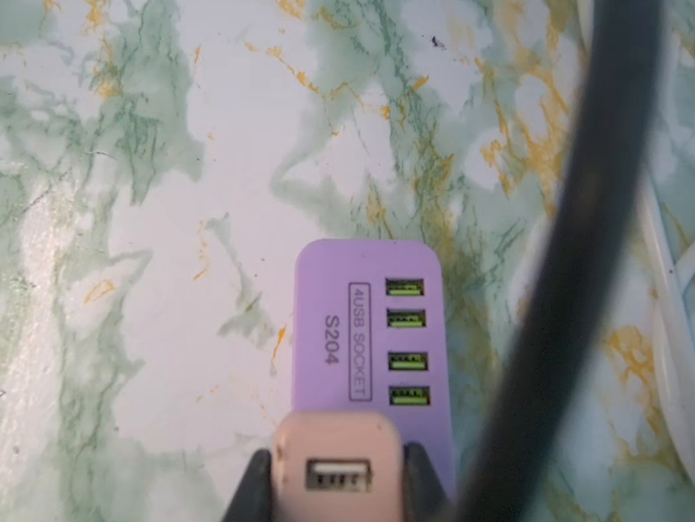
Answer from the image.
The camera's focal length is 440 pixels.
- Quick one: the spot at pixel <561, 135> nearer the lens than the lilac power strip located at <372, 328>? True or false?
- False
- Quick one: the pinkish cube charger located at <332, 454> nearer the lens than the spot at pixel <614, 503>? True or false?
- True
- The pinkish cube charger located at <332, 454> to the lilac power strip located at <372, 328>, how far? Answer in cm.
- About 5.7 centimetres
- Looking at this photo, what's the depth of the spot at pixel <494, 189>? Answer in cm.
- About 19.4 centimetres
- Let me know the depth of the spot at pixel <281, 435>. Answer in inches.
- About 3.4 inches
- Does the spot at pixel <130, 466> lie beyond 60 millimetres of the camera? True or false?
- True
